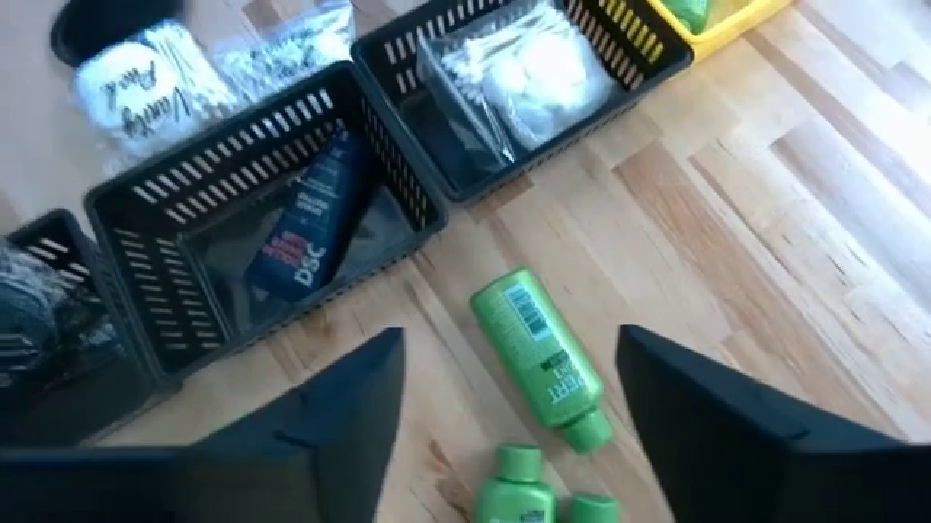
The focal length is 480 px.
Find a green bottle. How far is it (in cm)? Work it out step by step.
Pixel: (541, 353)
Opposite edges: (496, 279), (598, 448)
Span in the image = √((598 − 496)² + (448 − 279)²) = 197 px
Actual span ≈ 9.8 cm
Depth = focal length × actual span / span in the image = 480 × 9.8 / 197 = 23.9 cm
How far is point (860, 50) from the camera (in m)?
0.309
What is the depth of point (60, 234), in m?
0.239
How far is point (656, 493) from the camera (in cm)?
24.6
